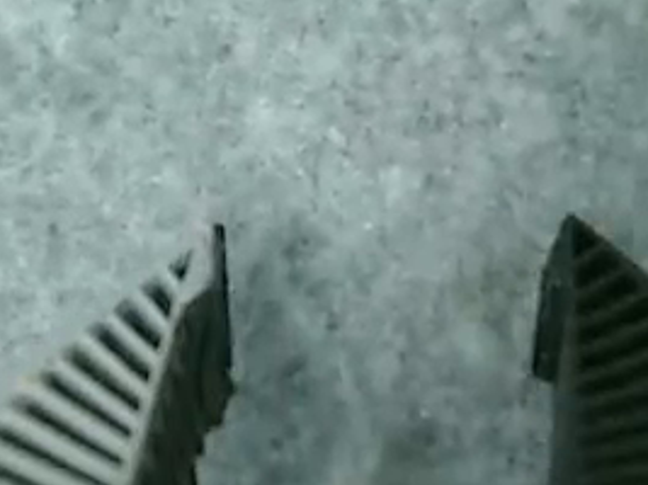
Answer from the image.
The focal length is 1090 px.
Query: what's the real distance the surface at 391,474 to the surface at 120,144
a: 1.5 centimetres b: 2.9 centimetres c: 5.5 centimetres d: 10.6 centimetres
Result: c
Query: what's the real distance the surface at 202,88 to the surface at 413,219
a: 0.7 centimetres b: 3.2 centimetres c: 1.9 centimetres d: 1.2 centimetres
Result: b
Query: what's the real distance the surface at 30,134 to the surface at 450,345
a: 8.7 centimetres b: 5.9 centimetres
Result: b
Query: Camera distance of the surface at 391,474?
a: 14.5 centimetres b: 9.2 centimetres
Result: a
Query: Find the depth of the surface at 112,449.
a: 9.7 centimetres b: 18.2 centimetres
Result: a
